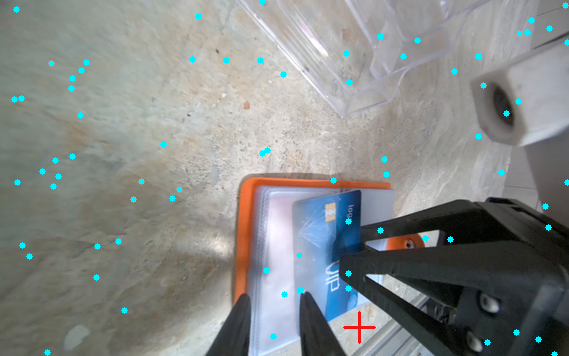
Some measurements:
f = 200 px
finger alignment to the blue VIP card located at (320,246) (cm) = 2.9 right / 0.6 up
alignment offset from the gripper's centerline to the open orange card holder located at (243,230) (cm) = 1.6 left / 1.9 up
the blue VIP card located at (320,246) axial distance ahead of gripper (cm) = 2.9
